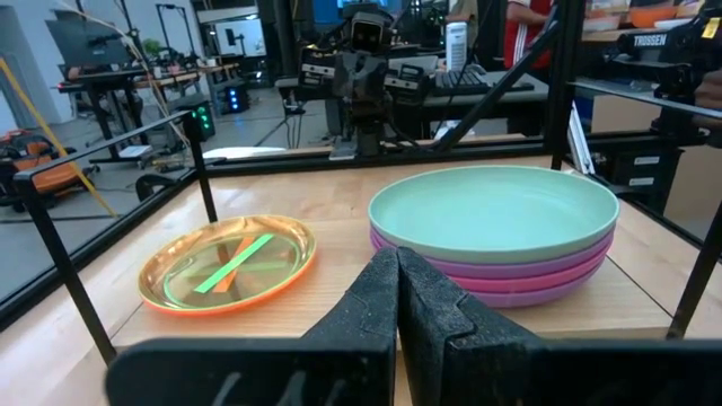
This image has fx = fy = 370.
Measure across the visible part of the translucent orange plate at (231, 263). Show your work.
True span ≈ 15.3 cm
Opposite edges: (141, 294), (313, 237)
Span in the image = √((313 - 141)² + (294 - 237)²) = 181 px
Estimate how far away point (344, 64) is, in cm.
50.7
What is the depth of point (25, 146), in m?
3.01
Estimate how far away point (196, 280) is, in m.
0.33
